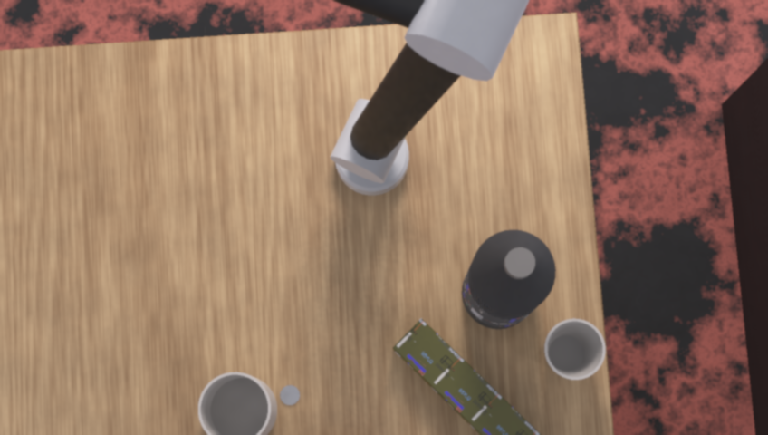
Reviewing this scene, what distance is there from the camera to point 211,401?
172.1 centimetres

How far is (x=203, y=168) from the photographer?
177.1 centimetres

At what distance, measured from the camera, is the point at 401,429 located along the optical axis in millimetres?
1723

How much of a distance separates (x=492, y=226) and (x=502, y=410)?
0.745 ft

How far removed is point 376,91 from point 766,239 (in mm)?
1021

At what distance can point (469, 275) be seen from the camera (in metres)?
1.56

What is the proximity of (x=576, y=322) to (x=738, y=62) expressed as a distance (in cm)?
95.9

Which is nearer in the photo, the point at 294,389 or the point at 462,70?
the point at 462,70

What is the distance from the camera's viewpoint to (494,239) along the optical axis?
4.955 ft

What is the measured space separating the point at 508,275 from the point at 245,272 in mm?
417

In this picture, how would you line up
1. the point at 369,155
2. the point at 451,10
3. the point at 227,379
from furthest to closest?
the point at 227,379 > the point at 369,155 > the point at 451,10

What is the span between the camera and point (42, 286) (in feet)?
5.75

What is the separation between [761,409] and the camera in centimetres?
230.8

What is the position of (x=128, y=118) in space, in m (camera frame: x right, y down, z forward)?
(-0.314, -0.122, 1.781)

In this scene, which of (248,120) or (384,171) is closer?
(384,171)

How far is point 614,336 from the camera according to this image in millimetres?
2381

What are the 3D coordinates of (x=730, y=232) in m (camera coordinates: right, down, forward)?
(0.575, 0.025, 2.406)
